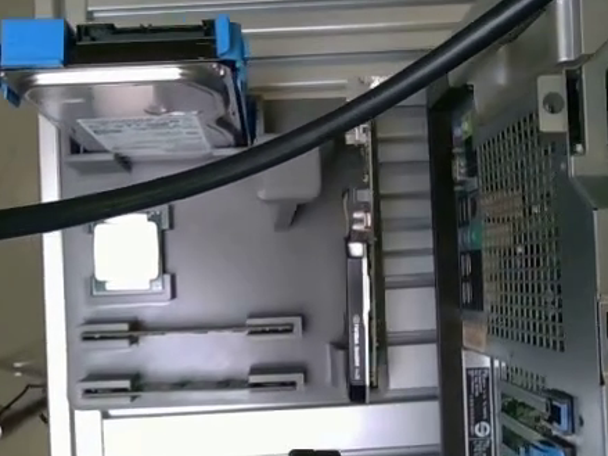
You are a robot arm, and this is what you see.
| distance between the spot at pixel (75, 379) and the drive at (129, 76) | 22 cm |
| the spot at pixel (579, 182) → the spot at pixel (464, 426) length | 20 cm |
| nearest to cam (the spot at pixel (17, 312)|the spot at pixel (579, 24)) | the spot at pixel (579, 24) |
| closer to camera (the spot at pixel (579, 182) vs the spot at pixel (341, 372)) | the spot at pixel (579, 182) |
